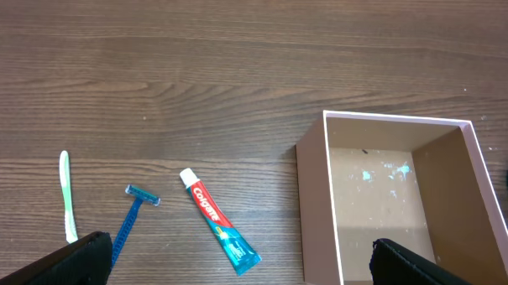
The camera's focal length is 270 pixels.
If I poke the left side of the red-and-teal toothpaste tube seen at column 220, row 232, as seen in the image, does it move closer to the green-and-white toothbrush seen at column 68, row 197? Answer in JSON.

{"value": "no"}

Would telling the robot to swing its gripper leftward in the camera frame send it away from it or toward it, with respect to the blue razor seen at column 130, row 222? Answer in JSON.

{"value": "toward it"}

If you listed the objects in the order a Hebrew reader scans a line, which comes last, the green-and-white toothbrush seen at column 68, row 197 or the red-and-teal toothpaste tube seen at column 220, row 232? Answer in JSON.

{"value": "the green-and-white toothbrush"}

